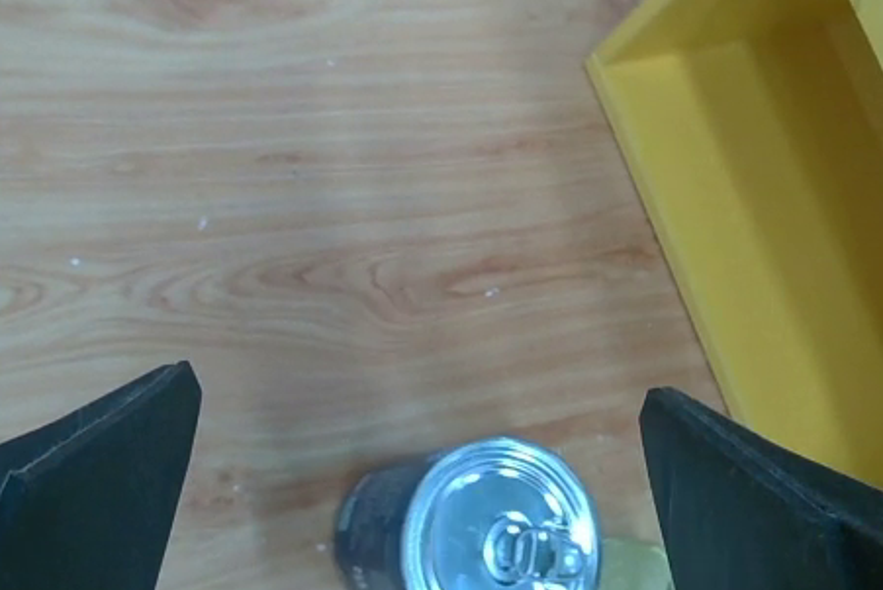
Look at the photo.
**How far is the lid near column 498, row 540 laterally from where the fingertips are in inches? A rough figure will do.**
It comes to 1 inch right.

